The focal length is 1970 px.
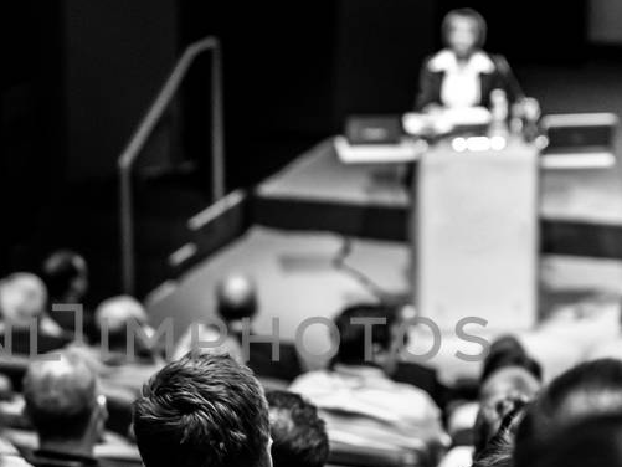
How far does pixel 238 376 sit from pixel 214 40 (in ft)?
23.6

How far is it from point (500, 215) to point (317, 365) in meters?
1.23

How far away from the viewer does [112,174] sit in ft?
34.4

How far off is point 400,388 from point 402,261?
3.58m

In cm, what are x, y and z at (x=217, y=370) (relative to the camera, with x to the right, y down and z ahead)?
(-14, 21, 296)

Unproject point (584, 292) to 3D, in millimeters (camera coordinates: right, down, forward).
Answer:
(1256, 274, 9154)

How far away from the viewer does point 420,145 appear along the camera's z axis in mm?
8665

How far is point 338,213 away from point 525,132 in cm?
142

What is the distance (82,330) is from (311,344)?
1.09 meters

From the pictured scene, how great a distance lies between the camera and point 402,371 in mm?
6955

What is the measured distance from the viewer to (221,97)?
10.5 meters

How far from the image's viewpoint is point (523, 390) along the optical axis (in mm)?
5201

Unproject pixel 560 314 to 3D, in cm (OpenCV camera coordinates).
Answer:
(111, 36, 884)

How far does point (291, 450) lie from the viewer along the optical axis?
3.64 metres

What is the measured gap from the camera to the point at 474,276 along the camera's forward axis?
8.48 metres

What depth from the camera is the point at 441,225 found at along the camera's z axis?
846 centimetres

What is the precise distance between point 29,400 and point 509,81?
5.60m

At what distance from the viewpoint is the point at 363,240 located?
9909 millimetres
